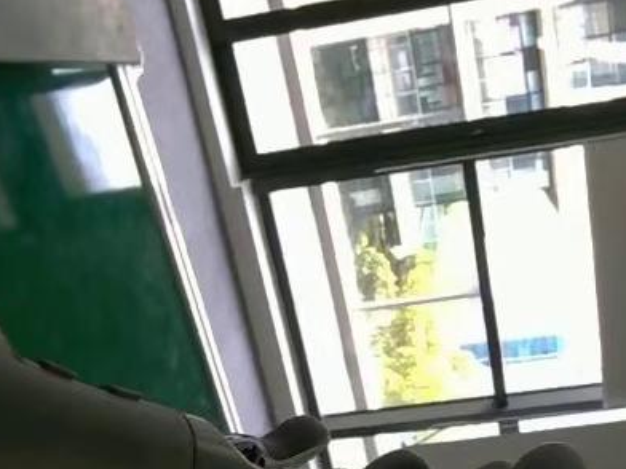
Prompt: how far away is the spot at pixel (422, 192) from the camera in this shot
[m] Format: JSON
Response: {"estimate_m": 2.10}

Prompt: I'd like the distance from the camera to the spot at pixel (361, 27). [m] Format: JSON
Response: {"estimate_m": 2.01}

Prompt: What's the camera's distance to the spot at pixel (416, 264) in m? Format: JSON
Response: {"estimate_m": 2.17}

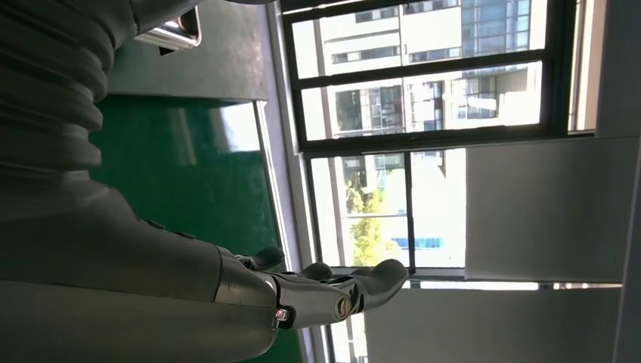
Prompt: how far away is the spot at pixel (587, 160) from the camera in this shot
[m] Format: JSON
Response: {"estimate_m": 1.70}

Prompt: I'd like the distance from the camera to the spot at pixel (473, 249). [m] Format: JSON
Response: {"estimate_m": 1.95}

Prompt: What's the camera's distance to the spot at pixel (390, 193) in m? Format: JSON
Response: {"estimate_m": 2.12}

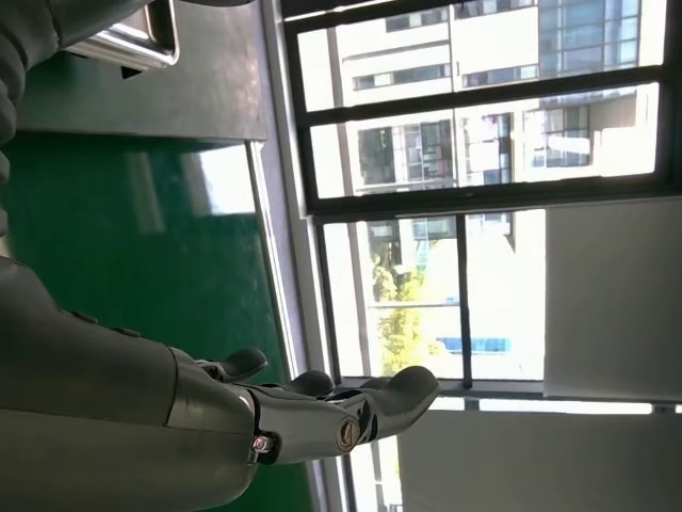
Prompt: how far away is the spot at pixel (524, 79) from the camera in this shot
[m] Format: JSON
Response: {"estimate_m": 1.84}

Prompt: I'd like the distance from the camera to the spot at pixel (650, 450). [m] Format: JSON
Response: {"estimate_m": 1.94}

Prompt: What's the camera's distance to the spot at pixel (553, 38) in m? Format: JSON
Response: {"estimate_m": 1.78}

